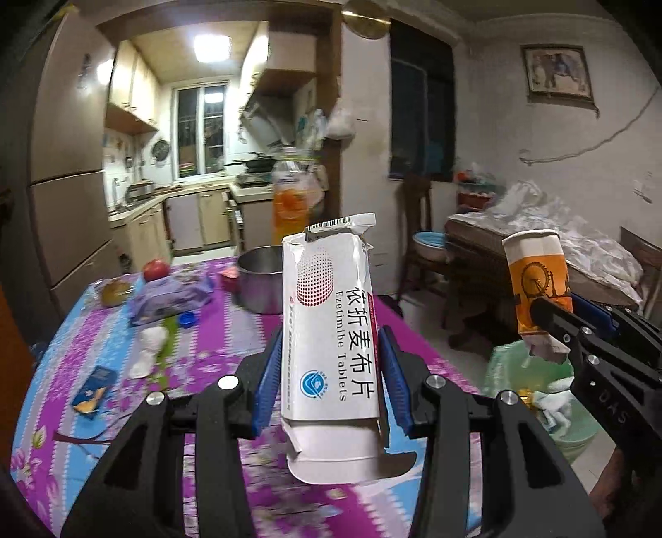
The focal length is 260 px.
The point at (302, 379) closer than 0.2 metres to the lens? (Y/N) Y
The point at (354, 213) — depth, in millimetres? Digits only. 1561
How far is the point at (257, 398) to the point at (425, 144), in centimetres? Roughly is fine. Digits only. 207
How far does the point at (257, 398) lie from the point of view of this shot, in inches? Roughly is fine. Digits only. 3
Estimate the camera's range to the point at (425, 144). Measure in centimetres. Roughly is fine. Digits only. 170
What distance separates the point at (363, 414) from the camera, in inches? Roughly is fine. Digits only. 3
